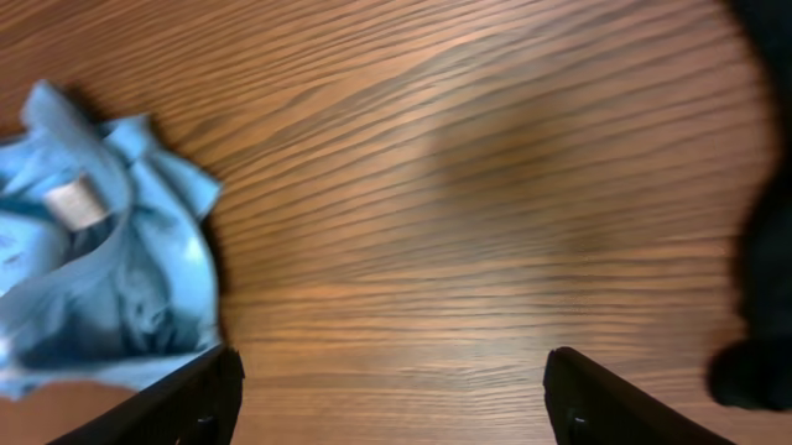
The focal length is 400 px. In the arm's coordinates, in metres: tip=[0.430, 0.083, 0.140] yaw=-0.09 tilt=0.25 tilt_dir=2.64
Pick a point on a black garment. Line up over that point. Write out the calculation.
Black garment: pixel (751, 366)
Going straight down, the gripper lands at: (452, 202)
Offset right in the image: about 0.163 m
Offset up in the image: about -0.078 m
Image right, in the arm's axes = (cos(yaw), sin(yaw)) = (cos(-0.09), sin(-0.09)) = (0.996, -0.090)
Image up, in the arm's axes = (-sin(yaw), cos(yaw)) = (0.090, 0.996)
Move = offset right * image right + offset up * image up = 0.163 * (0.996, -0.090) + (-0.078) * (0.090, 0.996) = (0.155, -0.092) m
Target = tip + move = (0.430, 0.083) + (0.155, -0.092) = (0.585, -0.009) m
Length of the move = sqrt(0.155^2 + (-0.092)^2) = 0.180 m
Lined up before the move (within 0.02 m)? 0.180 >= 0.02, so no
